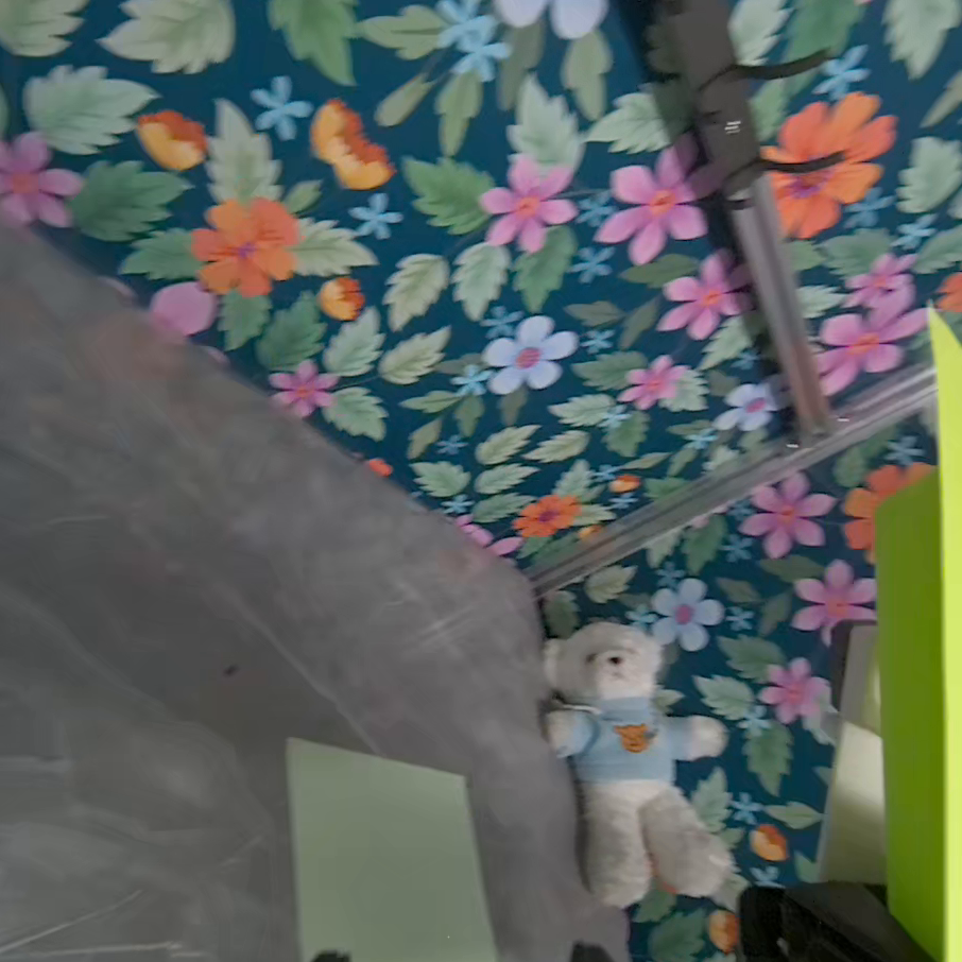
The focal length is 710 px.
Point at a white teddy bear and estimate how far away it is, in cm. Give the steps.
Position in the image: (622, 741)
Endpoints: (575, 768), (722, 749)
Apparent size = sqrt((722 - 575)^2 + (768 - 749)^2) = 148 px
Actual size: about 18.5 cm
Distance = focal length * actual size / apparent size = 710 * 18.5 / 148 = 88.8 cm
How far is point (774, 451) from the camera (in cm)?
88.9
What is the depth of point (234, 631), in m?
0.47
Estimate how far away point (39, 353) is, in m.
0.42
